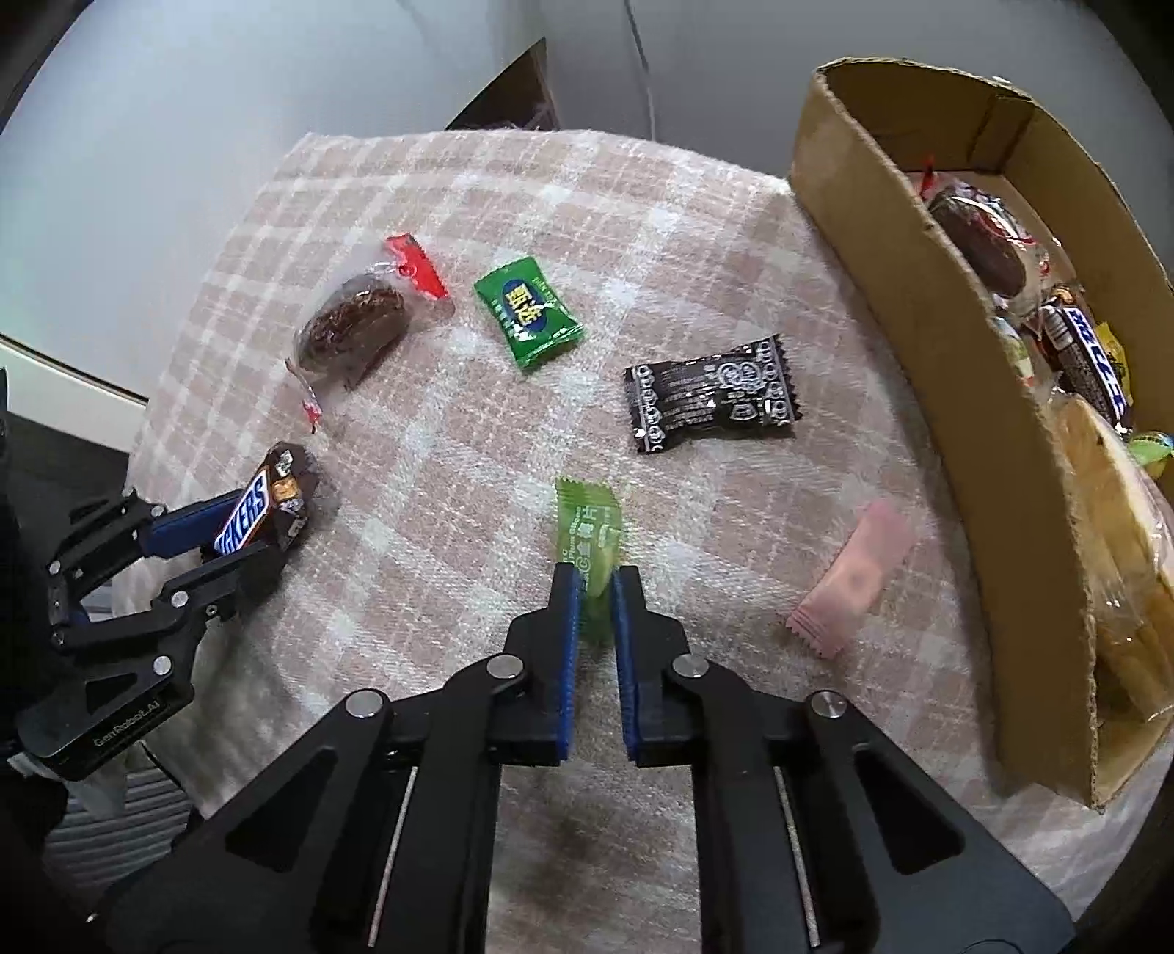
[request] If you numbered the dark green packet at (536, 323) and the black packet at (739, 389) from right to left, which would get number 1: the black packet at (739, 389) or the dark green packet at (536, 323)?
a) the black packet b) the dark green packet
[reply] a
[request] If every pixel's x is replaced by the image width minus x, which side of the dark green packet at (536, 323) does the pink packet at (829, 614) land on, right or left?
a) left b) right
[reply] a
